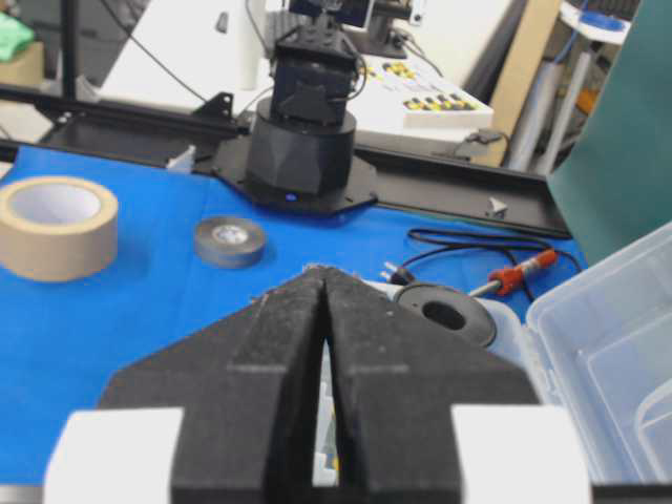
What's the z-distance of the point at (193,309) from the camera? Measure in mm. 583 millimeters
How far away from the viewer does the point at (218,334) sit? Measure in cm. 10 centimeters
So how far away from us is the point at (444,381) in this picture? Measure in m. 0.08 meters
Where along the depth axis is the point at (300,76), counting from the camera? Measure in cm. 71 centimeters
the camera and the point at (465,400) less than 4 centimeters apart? No
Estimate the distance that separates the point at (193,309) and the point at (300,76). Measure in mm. 278 millimeters
